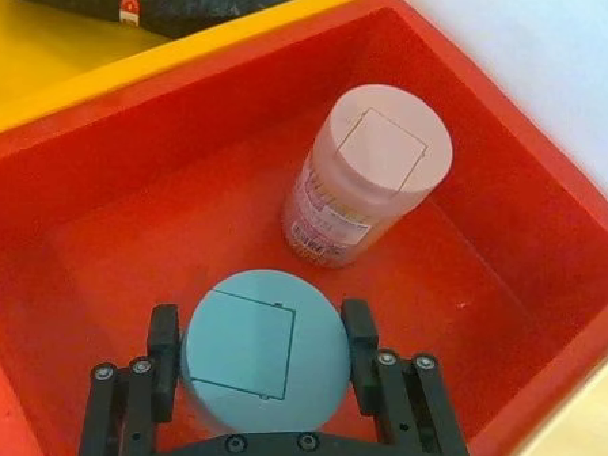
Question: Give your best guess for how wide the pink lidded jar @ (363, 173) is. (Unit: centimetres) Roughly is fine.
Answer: 4 centimetres

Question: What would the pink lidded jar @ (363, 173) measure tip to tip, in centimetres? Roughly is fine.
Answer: 8 centimetres

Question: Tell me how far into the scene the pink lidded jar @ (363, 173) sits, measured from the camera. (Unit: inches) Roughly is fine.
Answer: 8 inches

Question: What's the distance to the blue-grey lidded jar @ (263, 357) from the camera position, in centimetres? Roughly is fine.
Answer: 15 centimetres

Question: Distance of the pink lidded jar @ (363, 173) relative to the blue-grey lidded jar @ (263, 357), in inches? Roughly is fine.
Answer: 3 inches

